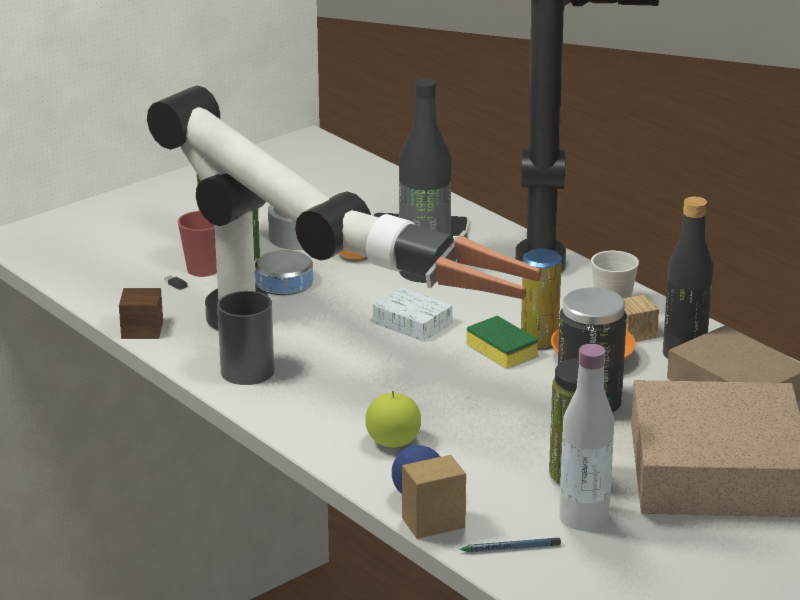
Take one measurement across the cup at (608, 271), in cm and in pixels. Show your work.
True span: about 6.2 cm
Edges: (592, 268), (635, 277)
Apparent span = sqrt((635 - 592)^2 + (277 - 268)^2) = 44 px
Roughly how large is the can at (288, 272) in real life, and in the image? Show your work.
True span: about 8.3 cm
Edges: (255, 272), (312, 272)
Apparent span = 312 - 255 = 57 px
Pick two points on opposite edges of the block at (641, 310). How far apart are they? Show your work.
True span: about 6.2 cm
Edges: (640, 295), (644, 339)
Apparent span = sqrt((644 - 640)^2 + (339 - 295)^2) = 44 px
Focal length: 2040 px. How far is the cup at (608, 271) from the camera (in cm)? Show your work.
Distance = focal length * true span / apparent span = 2040 * 6.2 / 44 = 287.5 cm
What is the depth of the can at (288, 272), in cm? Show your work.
Distance = focal length * true span / apparent span = 2040 * 8.3 / 57 = 297.1 cm
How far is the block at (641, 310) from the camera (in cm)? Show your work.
Distance = focal length * true span / apparent span = 2040 * 6.2 / 44 = 287.5 cm
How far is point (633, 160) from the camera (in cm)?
563.4
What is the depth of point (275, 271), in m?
2.953
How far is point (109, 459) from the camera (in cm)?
348.9
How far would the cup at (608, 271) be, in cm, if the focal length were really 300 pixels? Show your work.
Distance = focal length * true span / apparent span = 300 * 6.2 / 44 = 42.3 cm
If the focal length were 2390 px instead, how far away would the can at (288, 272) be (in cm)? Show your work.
Distance = focal length * true span / apparent span = 2390 * 8.3 / 57 = 348.0 cm
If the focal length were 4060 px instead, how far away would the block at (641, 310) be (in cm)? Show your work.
Distance = focal length * true span / apparent span = 4060 * 6.2 / 44 = 572.1 cm
